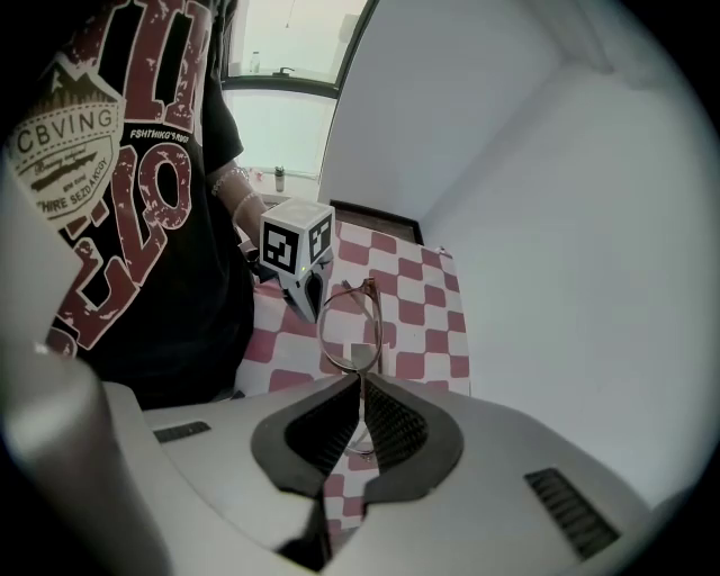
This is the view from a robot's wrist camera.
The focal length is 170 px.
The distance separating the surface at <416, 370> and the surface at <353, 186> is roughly 138 cm.
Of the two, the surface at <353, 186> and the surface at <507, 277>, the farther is the surface at <353, 186>.
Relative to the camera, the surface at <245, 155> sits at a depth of 116 cm.
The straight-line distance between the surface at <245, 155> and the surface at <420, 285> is 189 cm.
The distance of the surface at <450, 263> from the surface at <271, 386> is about 65 cm.
